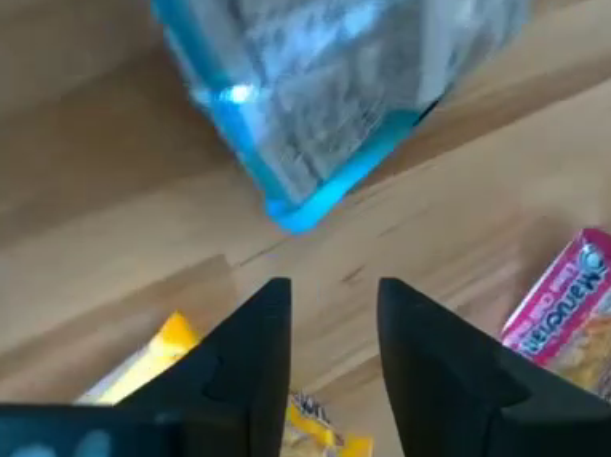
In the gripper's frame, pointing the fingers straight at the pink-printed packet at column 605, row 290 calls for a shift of 15.2 centimetres right and 7.4 centimetres down.
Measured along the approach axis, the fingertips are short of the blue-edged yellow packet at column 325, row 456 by 6.6 centimetres.
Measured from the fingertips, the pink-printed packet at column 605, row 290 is 22.2 centimetres away.
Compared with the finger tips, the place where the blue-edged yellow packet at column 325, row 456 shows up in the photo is lower.
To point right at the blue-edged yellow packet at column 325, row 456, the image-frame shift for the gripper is down.
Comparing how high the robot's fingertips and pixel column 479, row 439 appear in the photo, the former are higher.
